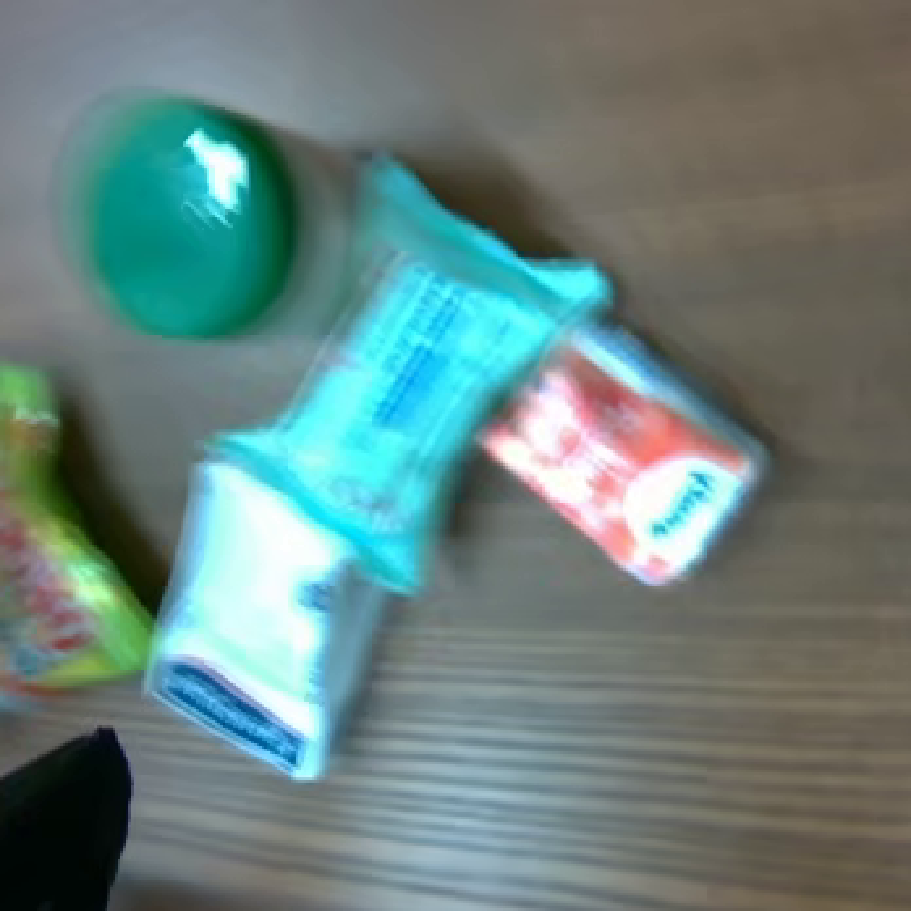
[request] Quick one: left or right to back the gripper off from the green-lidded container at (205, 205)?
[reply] Right
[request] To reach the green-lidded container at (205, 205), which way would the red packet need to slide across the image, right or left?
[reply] Left
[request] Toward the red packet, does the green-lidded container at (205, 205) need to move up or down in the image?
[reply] Down
